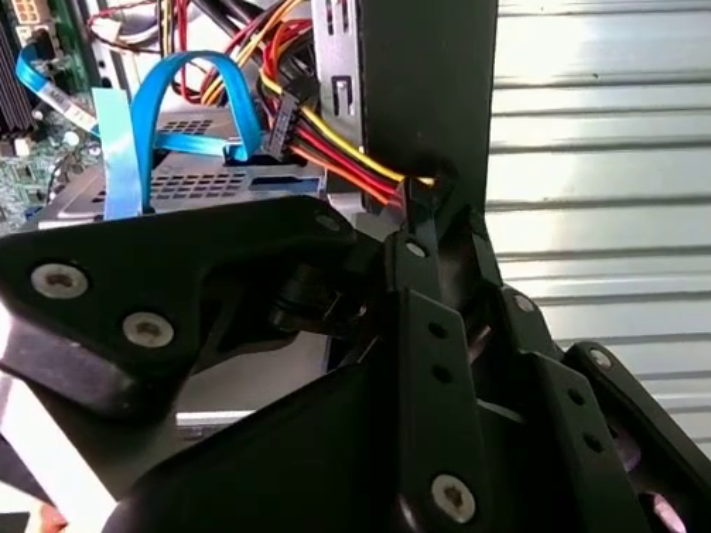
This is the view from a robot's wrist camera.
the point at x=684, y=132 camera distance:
331 millimeters
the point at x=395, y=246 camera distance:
120 millimeters
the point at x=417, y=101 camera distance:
155 millimeters
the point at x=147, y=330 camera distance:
73 millimeters
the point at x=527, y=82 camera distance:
319 millimeters
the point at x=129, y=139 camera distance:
132 millimeters
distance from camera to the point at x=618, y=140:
336 millimeters
